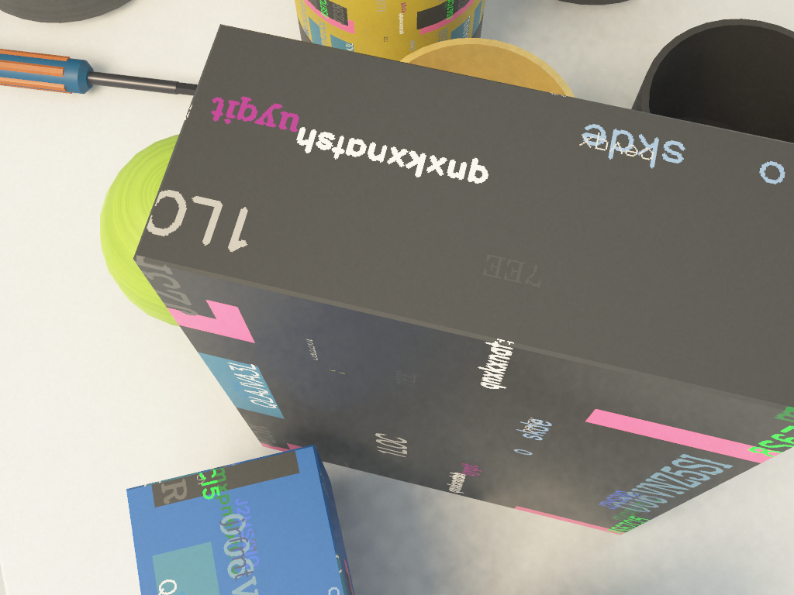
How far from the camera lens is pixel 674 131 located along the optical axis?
0.719ft

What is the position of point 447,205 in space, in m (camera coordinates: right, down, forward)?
(0.011, -0.021, 0.213)

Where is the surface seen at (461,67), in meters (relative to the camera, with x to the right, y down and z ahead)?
(0.027, -0.098, 0.403)

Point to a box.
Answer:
(480, 280)

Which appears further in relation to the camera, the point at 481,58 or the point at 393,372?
the point at 481,58

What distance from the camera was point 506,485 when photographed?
0.352 m

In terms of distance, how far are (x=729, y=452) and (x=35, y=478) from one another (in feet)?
0.953

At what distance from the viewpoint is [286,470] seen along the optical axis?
0.324 metres

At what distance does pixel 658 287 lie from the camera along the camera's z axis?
206 mm

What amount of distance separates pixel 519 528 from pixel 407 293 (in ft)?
0.713

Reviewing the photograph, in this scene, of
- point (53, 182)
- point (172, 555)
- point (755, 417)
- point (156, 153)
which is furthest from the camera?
point (53, 182)

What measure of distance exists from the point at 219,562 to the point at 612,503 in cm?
13.7

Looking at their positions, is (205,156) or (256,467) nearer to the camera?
(205,156)

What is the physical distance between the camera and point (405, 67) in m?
0.226

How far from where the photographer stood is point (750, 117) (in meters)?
0.441

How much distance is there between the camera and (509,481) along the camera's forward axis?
0.343m

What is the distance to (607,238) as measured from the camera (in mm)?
210

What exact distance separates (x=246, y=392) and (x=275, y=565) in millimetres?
58
